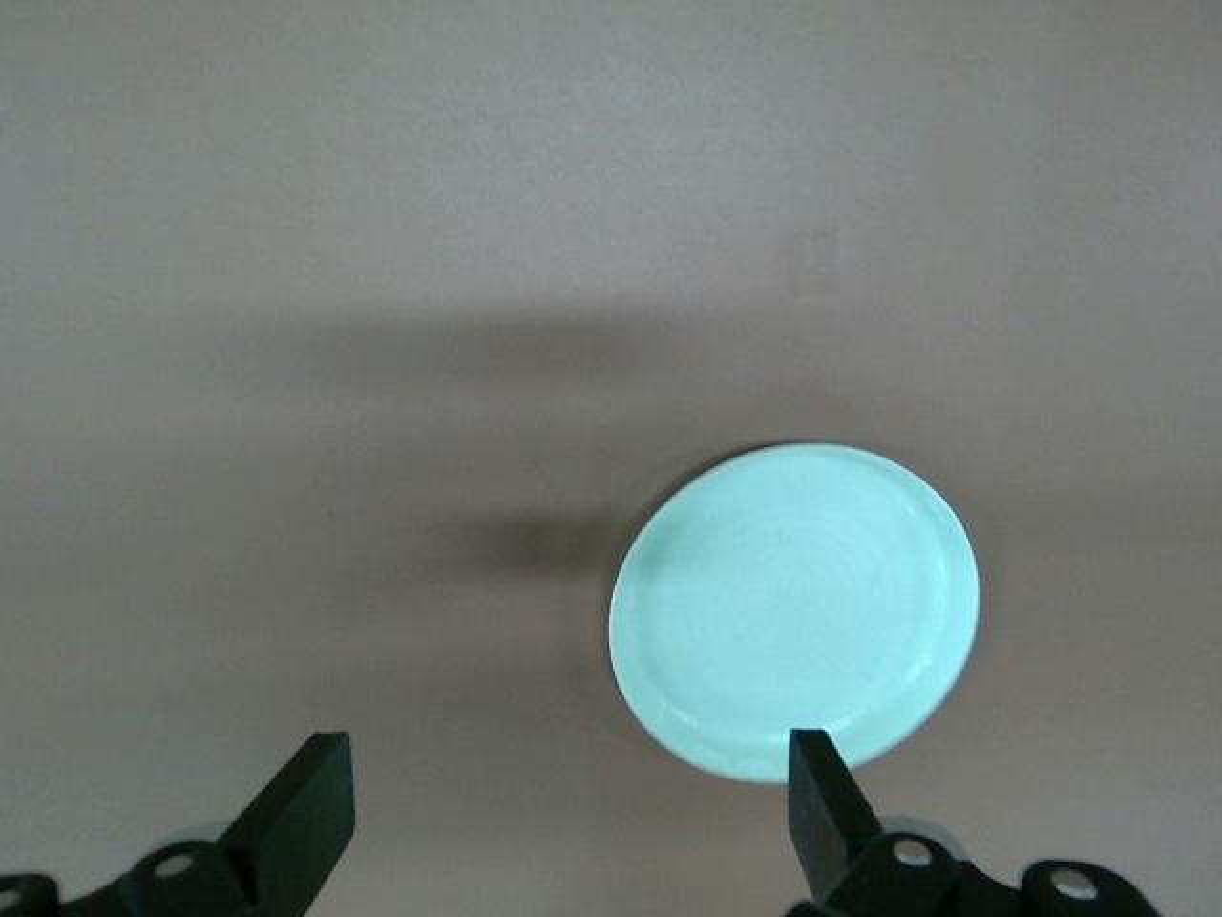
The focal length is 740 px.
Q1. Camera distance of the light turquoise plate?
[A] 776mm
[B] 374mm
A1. B

